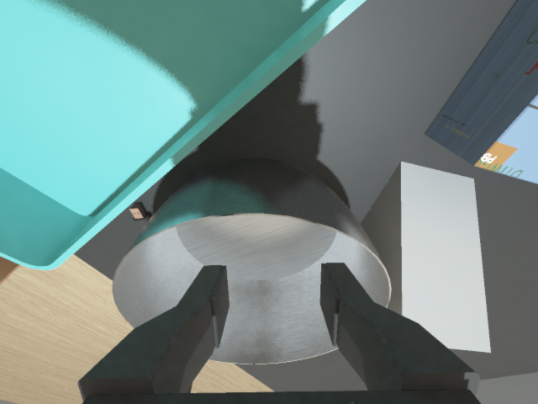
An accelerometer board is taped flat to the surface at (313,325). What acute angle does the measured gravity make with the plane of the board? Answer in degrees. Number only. 4
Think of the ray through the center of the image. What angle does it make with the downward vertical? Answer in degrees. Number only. 37
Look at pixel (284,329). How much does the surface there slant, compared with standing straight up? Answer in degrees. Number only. 4
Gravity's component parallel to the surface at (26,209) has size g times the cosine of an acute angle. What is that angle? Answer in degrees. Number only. 0
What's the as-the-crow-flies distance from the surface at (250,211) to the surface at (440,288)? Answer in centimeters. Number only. 17
